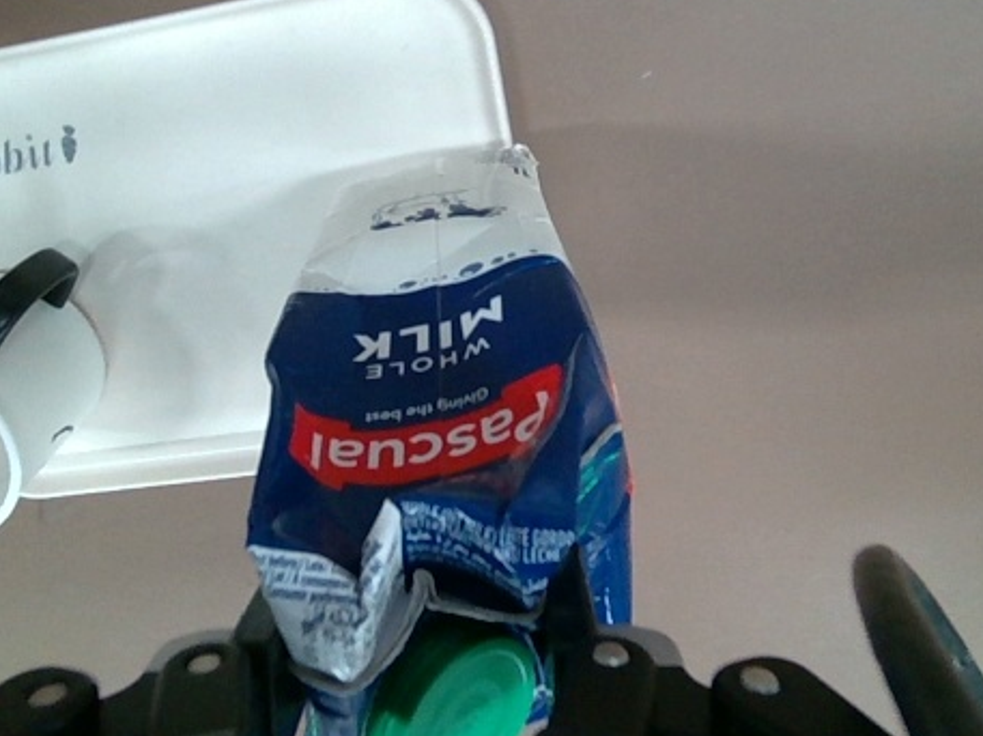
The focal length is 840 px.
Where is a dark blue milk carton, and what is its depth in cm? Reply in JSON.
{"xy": [446, 450], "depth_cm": 13.3}
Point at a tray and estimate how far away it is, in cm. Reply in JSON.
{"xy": [179, 149], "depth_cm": 36.4}
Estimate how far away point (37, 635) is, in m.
0.497
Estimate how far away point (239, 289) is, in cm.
38.8
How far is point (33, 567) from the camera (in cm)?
47.4
